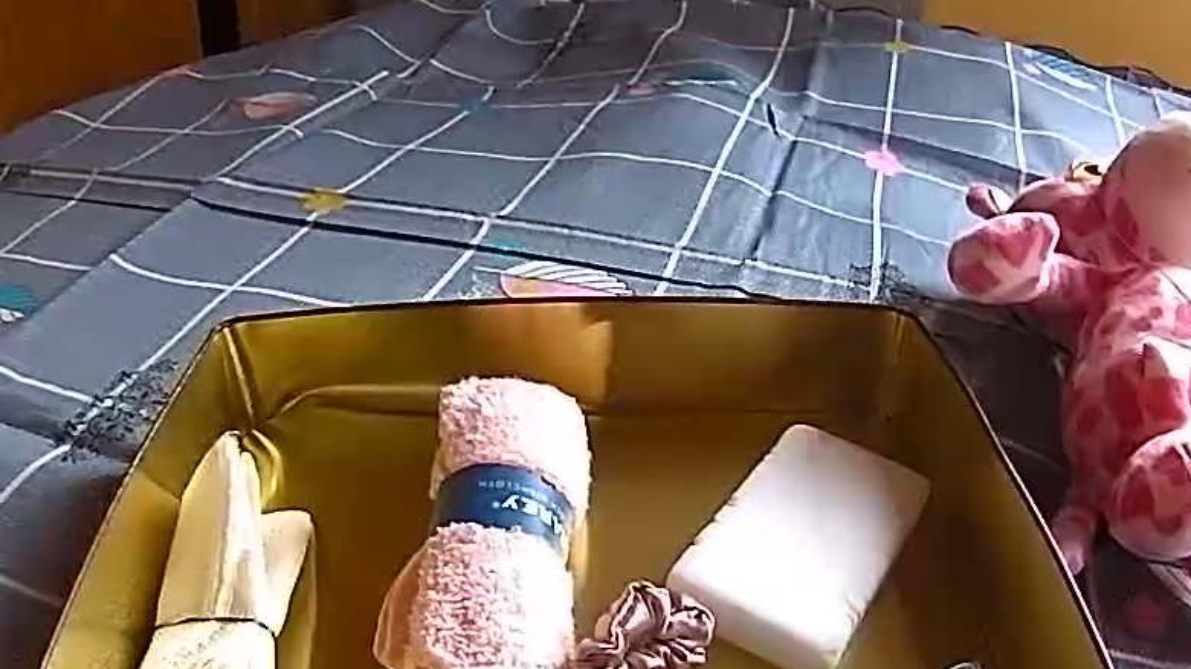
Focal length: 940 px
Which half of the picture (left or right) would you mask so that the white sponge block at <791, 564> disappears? right
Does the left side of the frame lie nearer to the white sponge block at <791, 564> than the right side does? no
